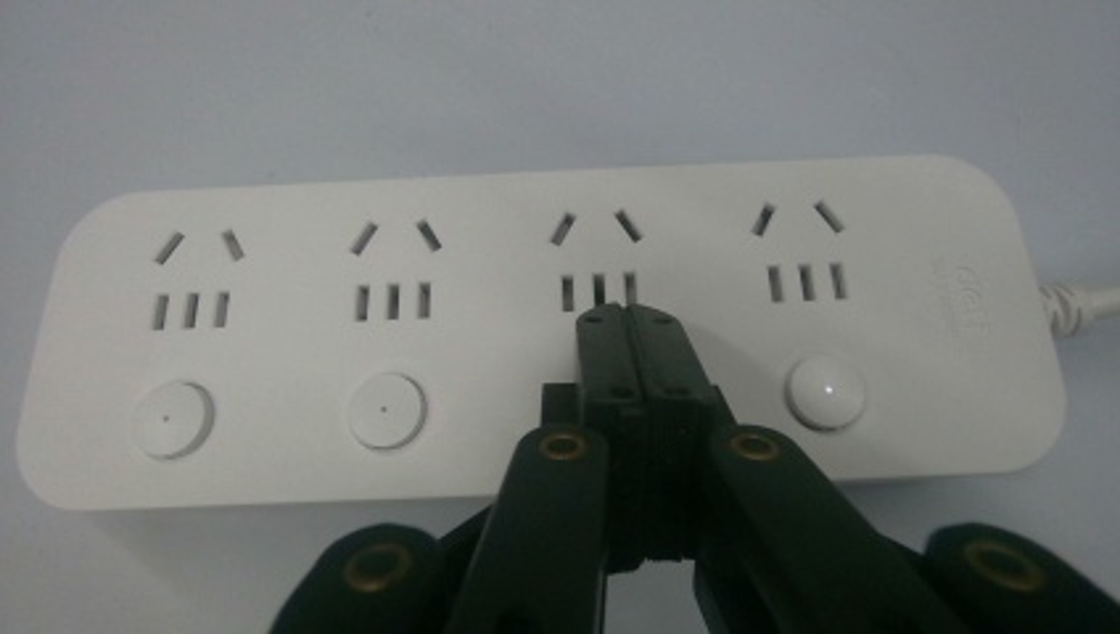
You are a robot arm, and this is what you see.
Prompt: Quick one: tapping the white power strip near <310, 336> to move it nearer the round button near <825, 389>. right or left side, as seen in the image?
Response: left

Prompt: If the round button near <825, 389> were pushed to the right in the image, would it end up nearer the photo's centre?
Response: no

